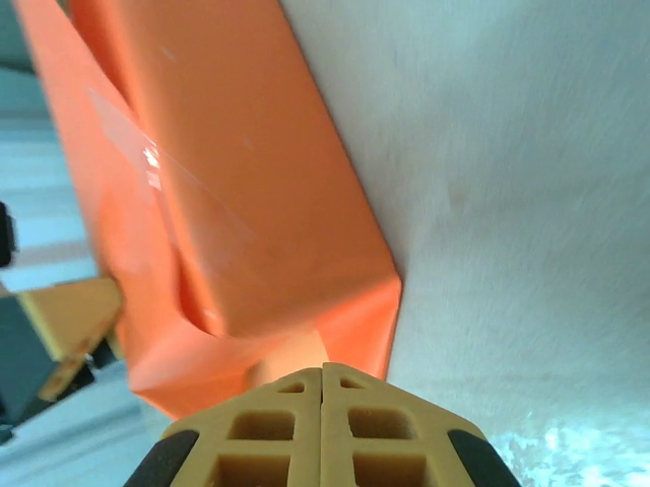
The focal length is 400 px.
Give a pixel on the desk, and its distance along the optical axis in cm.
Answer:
[508, 203], 11.1 cm

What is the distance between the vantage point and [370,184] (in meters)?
0.15

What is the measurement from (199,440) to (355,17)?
0.14 metres

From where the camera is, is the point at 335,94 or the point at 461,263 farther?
the point at 335,94

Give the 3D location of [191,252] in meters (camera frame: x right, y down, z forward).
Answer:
(-0.038, 0.003, 0.114)

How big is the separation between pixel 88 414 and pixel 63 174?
416 millimetres

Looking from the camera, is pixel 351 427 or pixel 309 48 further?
pixel 309 48

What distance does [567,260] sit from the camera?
101 millimetres

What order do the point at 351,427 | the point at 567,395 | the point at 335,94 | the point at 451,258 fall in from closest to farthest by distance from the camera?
the point at 351,427 < the point at 567,395 < the point at 451,258 < the point at 335,94

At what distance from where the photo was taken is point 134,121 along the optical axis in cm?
12.7

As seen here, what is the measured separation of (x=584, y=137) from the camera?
0.09 m

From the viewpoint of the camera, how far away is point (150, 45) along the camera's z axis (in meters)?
0.13

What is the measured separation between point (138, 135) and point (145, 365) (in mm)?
107

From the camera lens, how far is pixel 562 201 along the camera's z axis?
100mm

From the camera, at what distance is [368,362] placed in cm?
16.1

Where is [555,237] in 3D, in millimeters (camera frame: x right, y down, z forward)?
(60, -1, 102)

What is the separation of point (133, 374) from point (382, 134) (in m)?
0.17

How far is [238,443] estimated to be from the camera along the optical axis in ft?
0.20
